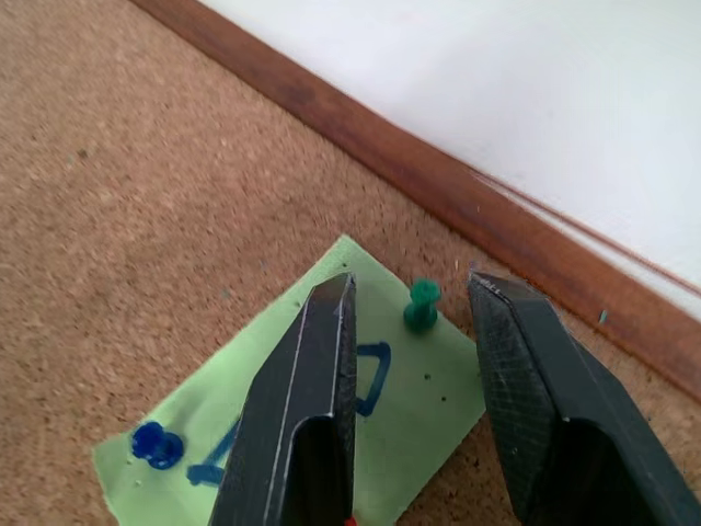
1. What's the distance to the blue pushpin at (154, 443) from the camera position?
8.3 cm
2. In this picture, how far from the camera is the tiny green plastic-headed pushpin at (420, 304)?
9.6 cm
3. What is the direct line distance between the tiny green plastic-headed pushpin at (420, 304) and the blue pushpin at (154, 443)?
6.1 cm
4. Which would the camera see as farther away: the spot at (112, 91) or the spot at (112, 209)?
the spot at (112, 91)
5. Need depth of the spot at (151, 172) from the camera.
13.0 cm
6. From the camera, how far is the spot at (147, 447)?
8.3 cm
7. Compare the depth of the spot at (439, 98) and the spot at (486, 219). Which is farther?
the spot at (439, 98)
